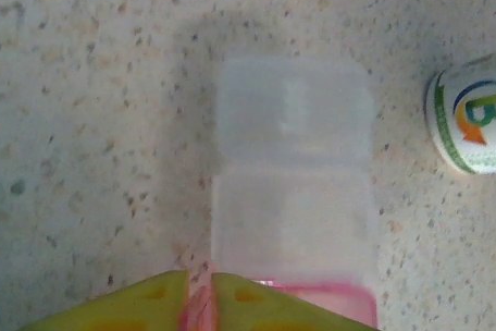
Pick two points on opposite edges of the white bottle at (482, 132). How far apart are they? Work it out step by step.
True span ≈ 4.8 cm
Edges: (482, 60), (482, 173)
Span in pixels = 173 - 60 = 113 px
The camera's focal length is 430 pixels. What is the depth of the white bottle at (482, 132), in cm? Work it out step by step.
Depth = focal length · true span / span in pixels = 430 · 4.8 / 113 = 18.3 cm
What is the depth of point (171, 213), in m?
0.116
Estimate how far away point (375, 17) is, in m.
0.181
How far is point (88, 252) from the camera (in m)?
0.103
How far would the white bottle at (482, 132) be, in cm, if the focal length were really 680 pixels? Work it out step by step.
Depth = focal length · true span / span in pixels = 680 · 4.8 / 113 = 28.9 cm
